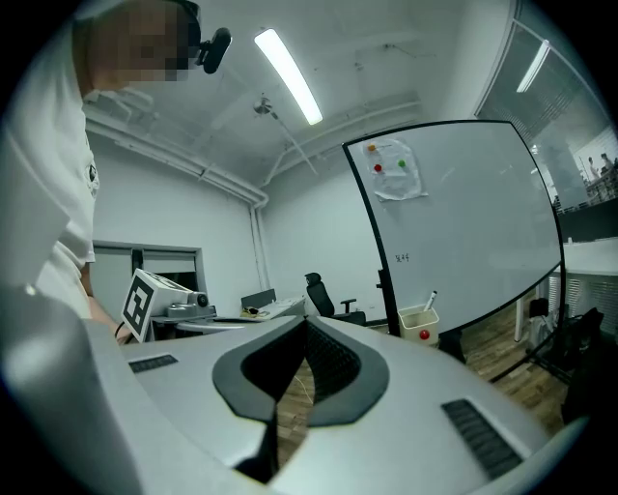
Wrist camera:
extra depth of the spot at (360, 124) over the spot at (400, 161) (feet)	6
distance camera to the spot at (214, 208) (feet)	7
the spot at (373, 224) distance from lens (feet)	2
